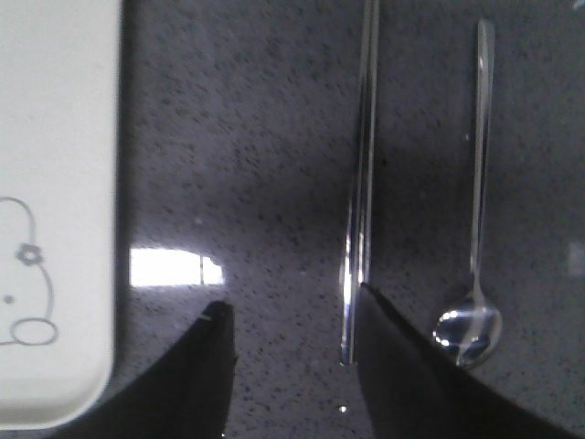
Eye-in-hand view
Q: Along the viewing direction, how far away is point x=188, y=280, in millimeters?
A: I'd say 224 mm.
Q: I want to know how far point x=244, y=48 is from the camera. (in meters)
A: About 0.22 m.
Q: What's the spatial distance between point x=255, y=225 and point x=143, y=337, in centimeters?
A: Around 8 cm, point to point.
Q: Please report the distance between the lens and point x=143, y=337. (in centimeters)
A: The depth is 22 cm.
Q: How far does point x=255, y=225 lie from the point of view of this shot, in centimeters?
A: 23 cm, roughly.
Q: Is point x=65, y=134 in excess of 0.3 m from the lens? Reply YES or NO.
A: NO
